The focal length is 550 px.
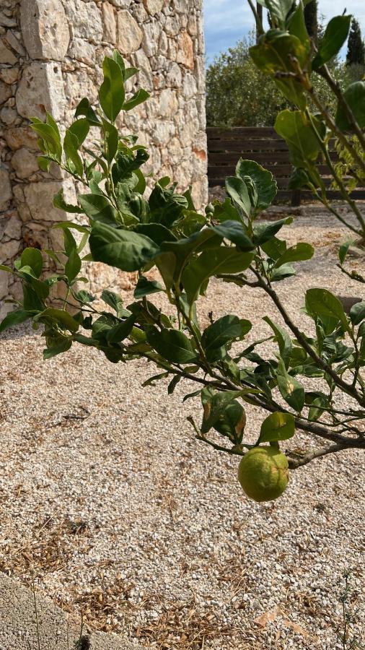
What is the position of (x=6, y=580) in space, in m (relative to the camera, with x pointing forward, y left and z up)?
(2.02, 0.65, -0.94)

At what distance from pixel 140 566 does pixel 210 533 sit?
0.32 metres

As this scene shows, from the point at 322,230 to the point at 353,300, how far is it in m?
2.96

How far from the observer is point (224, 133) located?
8.80 meters

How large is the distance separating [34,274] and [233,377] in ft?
1.16

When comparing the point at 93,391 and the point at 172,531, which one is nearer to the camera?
the point at 172,531

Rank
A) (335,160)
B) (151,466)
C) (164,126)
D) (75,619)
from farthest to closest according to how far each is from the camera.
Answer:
(335,160) > (164,126) > (151,466) > (75,619)

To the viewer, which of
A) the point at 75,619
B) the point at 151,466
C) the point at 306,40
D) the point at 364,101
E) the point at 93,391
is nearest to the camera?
the point at 306,40

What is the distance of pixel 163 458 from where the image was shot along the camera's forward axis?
8.91ft

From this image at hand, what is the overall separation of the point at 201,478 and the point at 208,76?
9.49 metres

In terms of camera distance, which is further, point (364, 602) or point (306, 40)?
point (364, 602)

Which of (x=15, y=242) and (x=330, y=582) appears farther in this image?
(x=15, y=242)

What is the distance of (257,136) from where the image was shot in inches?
345

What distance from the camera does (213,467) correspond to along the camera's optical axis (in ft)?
8.65

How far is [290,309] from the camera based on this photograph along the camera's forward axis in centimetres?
460

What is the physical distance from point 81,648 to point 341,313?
1.51 metres

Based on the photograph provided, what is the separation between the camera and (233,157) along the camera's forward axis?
29.0 feet

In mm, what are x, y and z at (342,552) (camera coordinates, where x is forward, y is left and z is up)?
(2123, -621, -881)

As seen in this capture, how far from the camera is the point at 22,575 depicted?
80.6 inches

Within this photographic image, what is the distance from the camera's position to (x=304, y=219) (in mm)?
7887

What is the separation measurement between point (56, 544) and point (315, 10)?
1820 cm

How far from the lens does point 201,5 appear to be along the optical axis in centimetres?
564

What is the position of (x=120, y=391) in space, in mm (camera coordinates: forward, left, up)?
(3354, 383, -405)
